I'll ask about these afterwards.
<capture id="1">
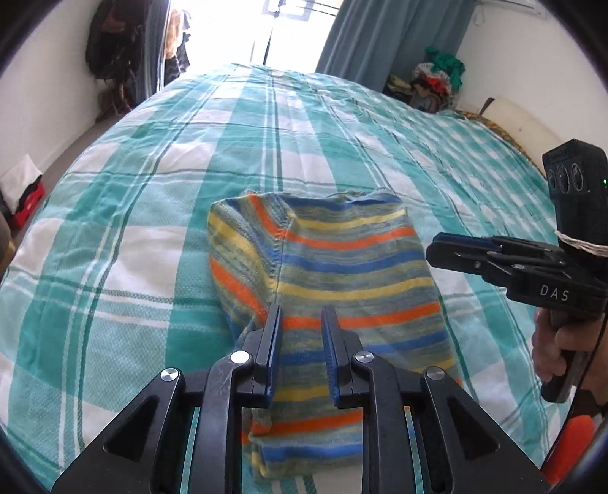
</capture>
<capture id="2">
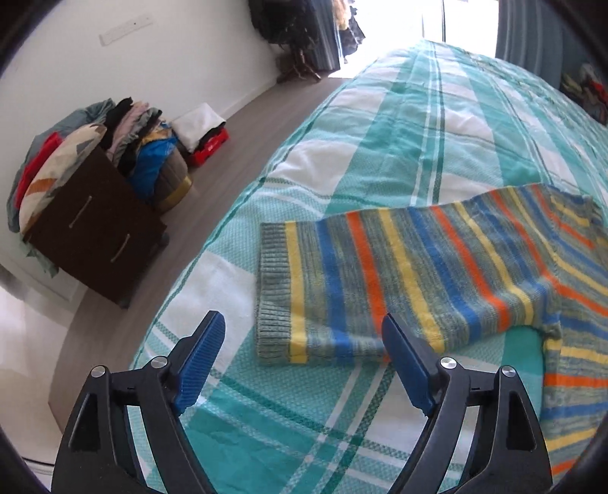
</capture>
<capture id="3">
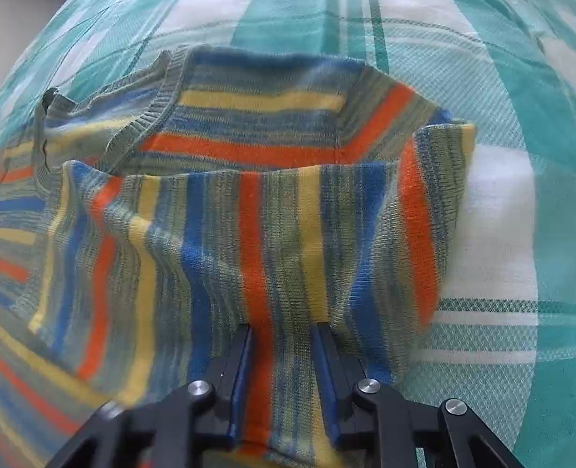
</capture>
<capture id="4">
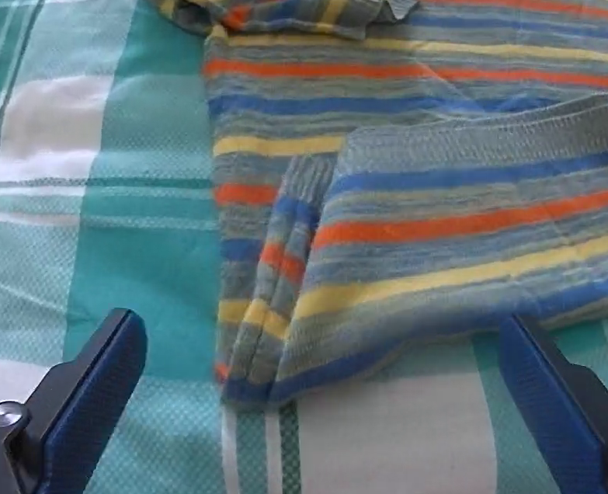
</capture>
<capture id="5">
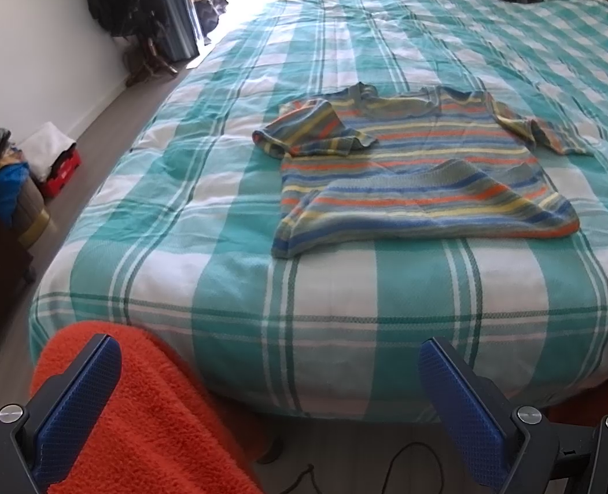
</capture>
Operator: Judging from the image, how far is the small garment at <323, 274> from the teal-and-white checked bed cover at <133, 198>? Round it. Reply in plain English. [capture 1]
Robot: Close to 23 cm.
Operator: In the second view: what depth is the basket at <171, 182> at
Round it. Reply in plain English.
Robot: Roughly 93 cm from the viewpoint.
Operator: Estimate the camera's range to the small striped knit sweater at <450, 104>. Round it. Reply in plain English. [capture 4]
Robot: About 25 cm.
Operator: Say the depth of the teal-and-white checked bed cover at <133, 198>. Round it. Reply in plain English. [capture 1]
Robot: It's about 22 cm away.
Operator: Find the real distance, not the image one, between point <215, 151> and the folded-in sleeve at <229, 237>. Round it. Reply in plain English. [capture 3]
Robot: 4 cm or so.
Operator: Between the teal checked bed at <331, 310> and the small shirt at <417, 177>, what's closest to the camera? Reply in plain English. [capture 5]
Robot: the teal checked bed
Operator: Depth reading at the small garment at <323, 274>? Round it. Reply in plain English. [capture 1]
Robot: Depth: 20 cm.
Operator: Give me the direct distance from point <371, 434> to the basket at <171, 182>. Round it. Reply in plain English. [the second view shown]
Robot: My estimate is 112 cm.
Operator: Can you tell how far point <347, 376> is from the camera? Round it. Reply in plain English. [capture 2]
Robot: Somewhere near 13 cm.
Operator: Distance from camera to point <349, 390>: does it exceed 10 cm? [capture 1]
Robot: no
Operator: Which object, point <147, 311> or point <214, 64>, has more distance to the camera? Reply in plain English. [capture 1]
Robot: The more distant is point <214, 64>.
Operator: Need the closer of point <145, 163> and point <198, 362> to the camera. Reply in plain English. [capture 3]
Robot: The nearer one is point <198, 362>.
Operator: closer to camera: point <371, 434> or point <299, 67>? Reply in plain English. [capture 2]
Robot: It's point <371, 434>.
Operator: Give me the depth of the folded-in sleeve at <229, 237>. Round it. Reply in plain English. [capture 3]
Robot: I'd say 11 cm.
